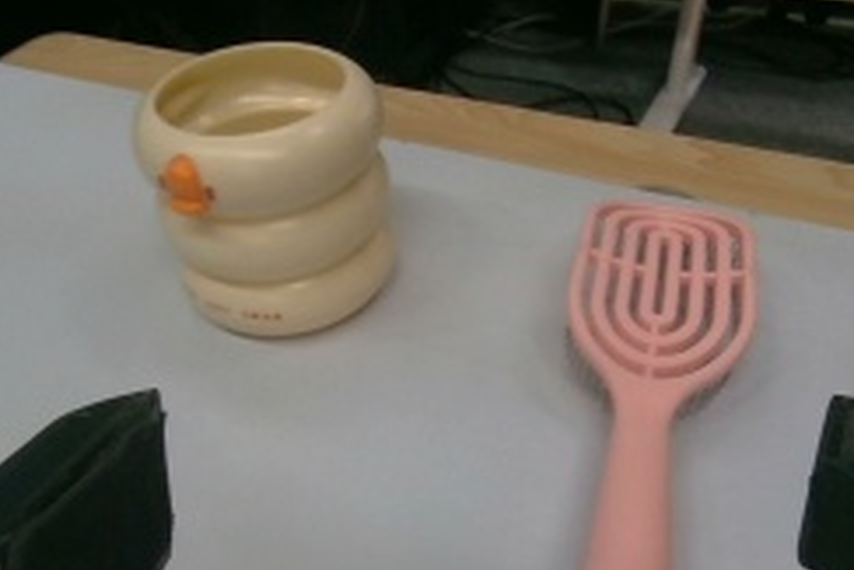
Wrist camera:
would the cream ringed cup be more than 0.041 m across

yes

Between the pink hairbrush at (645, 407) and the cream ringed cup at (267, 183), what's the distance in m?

0.162

